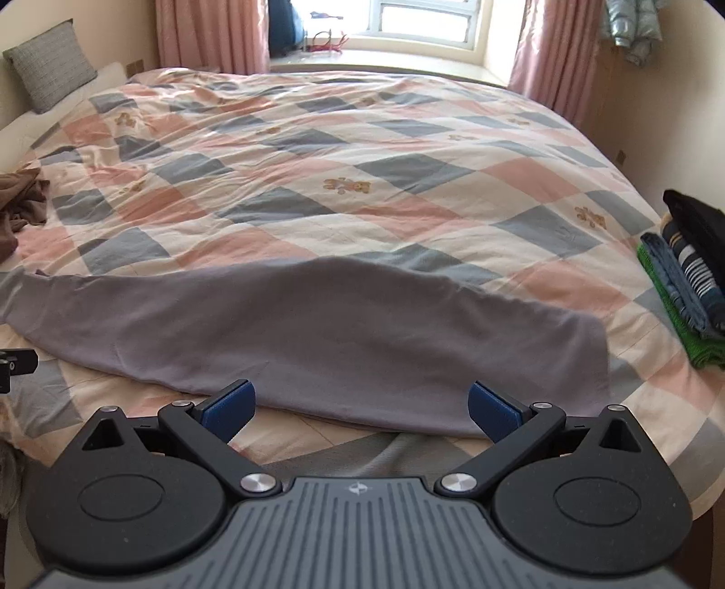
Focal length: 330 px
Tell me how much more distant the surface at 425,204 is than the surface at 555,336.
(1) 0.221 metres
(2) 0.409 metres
1
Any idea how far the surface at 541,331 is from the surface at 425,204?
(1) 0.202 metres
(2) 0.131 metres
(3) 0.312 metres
3
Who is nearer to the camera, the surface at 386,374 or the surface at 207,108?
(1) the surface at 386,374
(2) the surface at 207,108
1
